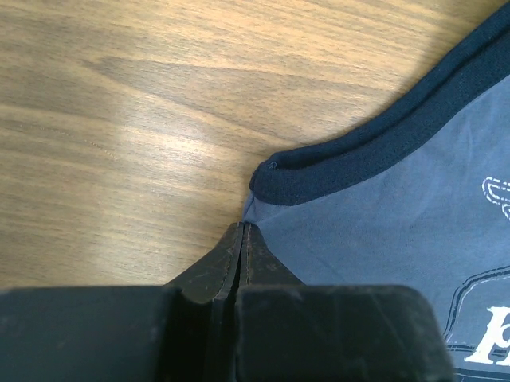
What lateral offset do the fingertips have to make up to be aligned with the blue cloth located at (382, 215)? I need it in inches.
2.7 right
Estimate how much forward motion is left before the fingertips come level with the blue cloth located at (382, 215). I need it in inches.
0.4
